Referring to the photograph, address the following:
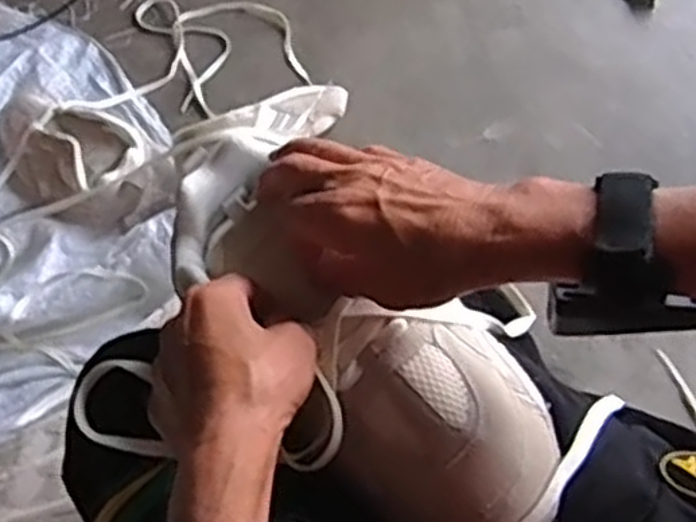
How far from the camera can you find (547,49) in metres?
1.37

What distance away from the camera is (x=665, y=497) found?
18.31 inches

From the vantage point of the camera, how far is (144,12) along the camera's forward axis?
142.5cm

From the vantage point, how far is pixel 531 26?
1394mm

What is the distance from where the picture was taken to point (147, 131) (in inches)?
51.18

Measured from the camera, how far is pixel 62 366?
110.1 cm

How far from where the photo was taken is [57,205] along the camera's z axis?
1.20m

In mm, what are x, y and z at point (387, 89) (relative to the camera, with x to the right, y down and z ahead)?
(61, -263, 1330)

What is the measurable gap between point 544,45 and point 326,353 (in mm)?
1041

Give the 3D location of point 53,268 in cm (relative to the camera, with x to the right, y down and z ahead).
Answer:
(-37.2, 0.6, 114.3)

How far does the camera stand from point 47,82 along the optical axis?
1341 mm

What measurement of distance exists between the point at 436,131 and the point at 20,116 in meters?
0.60

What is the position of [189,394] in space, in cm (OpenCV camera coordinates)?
(-6.8, 5.6, 39.0)

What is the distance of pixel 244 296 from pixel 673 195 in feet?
0.67

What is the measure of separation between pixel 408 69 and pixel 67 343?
0.63 m

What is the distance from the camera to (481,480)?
0.45 meters

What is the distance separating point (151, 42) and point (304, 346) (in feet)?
3.59

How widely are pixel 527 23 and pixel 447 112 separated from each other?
0.23 metres
